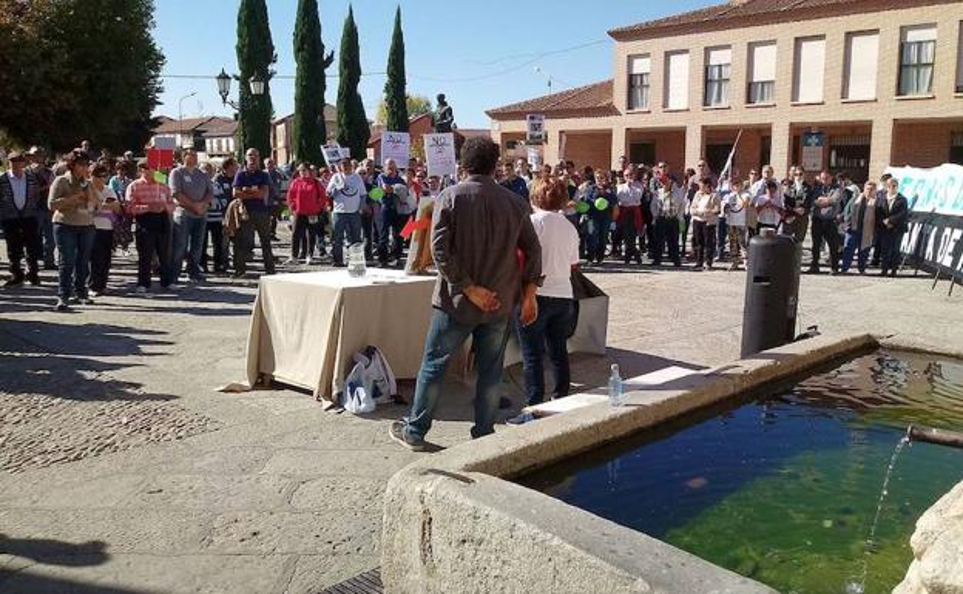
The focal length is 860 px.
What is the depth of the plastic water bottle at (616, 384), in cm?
458.8
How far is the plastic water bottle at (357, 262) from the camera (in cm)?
658.6
